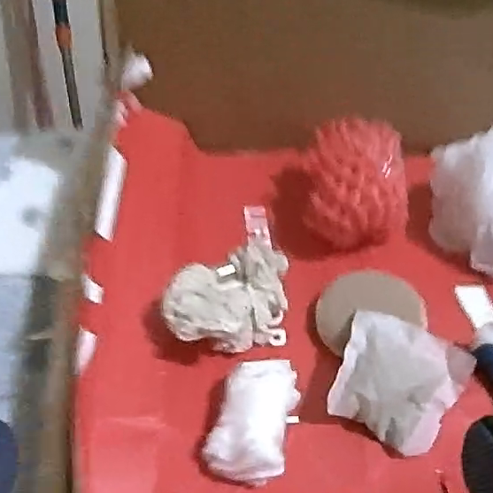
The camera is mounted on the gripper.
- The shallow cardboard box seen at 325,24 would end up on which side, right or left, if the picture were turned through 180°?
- Left.
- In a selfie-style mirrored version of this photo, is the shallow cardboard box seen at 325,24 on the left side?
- Yes.
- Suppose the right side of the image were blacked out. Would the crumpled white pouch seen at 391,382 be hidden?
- Yes.
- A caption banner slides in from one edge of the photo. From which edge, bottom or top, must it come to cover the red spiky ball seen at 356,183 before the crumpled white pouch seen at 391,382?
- Top.
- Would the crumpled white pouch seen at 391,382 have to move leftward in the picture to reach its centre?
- Yes.
